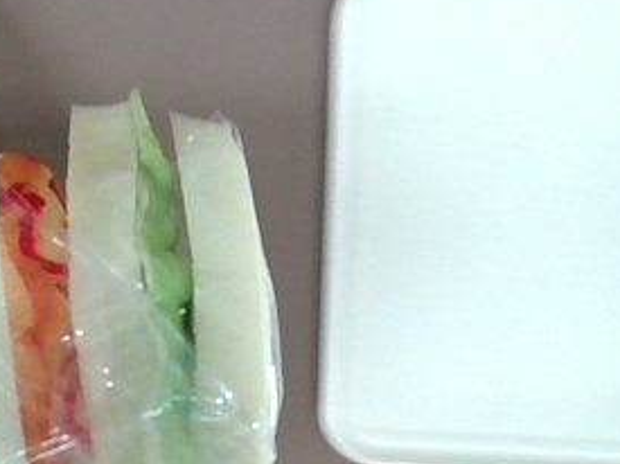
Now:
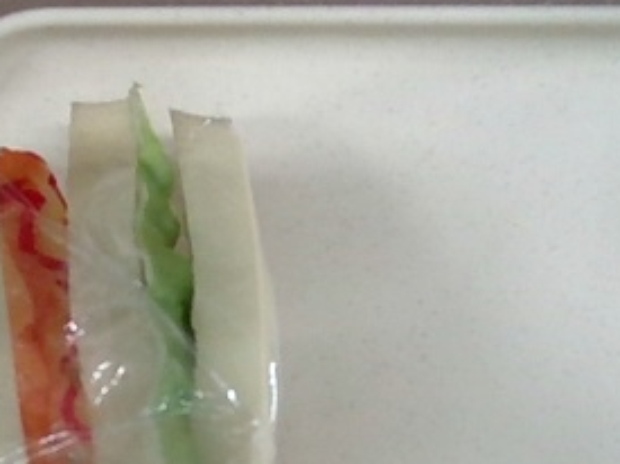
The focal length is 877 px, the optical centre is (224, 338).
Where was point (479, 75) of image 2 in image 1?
out of view
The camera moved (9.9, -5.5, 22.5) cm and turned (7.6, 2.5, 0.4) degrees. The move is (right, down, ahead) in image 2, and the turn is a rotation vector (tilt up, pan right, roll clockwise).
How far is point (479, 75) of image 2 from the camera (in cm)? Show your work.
In image 1: out of view, so can't triangulate
Depth ≈ 17.8 cm
